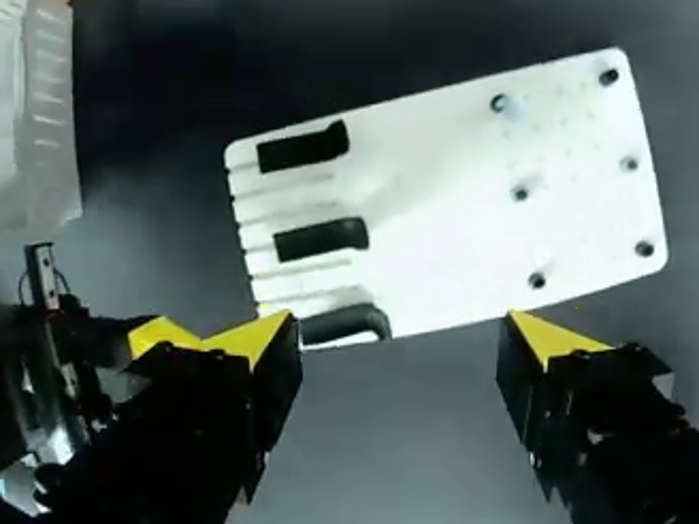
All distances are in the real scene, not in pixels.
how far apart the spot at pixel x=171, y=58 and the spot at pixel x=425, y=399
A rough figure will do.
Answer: About 34 cm apart.
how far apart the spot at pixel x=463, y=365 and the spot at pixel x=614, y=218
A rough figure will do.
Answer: About 15 cm apart.
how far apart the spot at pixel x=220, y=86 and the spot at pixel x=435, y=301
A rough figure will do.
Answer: About 23 cm apart.
